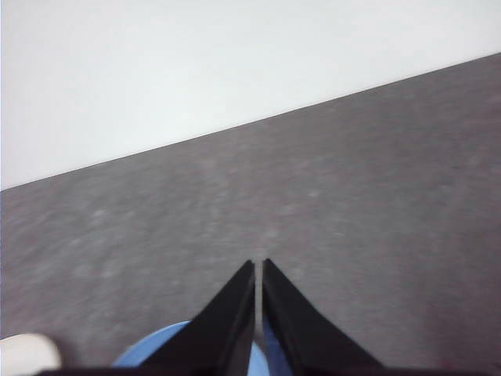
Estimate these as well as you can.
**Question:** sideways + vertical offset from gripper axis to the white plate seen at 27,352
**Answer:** Left by 280 mm, down by 271 mm

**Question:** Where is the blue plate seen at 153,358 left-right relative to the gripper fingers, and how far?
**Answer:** Left by 21 mm

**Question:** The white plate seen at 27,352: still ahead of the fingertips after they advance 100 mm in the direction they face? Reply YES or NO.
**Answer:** YES

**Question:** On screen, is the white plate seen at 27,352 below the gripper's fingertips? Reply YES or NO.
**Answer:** YES

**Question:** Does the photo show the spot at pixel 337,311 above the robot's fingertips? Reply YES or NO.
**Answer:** NO

